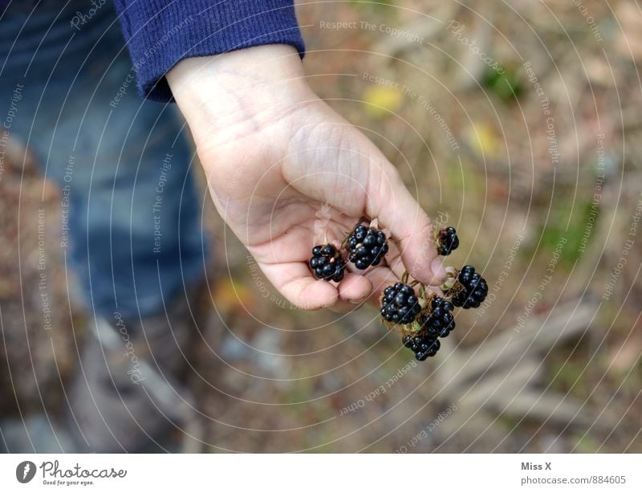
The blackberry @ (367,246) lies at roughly 0.411 m from the camera.
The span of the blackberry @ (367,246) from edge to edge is 0.018 m.
